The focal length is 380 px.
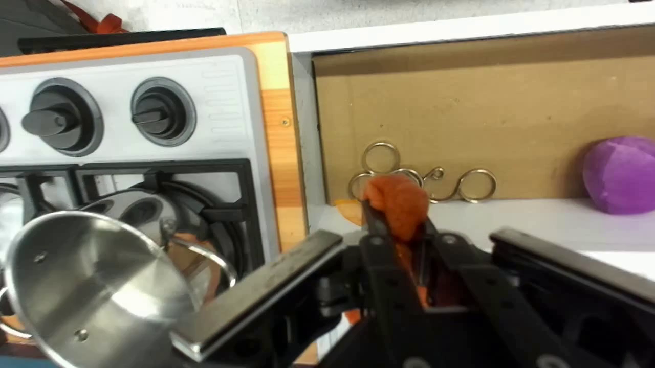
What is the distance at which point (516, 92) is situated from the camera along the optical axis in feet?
1.059

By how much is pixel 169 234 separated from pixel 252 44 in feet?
0.456

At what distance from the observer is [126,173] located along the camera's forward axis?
278 millimetres

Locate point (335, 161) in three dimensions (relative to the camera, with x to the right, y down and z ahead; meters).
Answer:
(0.008, -0.023, 0.371)

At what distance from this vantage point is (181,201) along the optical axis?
26.8 centimetres

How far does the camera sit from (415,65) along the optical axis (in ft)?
1.071

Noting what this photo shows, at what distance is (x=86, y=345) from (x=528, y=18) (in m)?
0.375

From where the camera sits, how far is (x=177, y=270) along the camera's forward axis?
207mm

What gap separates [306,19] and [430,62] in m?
0.563

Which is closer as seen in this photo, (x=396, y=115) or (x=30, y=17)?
(x=396, y=115)

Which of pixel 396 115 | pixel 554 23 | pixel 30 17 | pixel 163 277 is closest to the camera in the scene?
pixel 554 23

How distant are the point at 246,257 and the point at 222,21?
712 millimetres

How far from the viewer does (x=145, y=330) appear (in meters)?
0.281

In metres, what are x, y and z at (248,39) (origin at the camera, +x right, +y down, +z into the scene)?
(-0.054, -0.101, 0.261)

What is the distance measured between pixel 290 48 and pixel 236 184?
107mm

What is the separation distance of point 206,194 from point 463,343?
0.231 meters

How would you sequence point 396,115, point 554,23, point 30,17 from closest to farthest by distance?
point 554,23 → point 396,115 → point 30,17

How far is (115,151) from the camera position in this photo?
0.285 meters

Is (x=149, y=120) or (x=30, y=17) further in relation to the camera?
(x=30, y=17)

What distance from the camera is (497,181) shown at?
1.165ft

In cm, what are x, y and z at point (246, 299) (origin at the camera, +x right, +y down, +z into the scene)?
(-2.1, 3.0, 9.8)

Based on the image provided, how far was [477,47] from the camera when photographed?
1.029ft
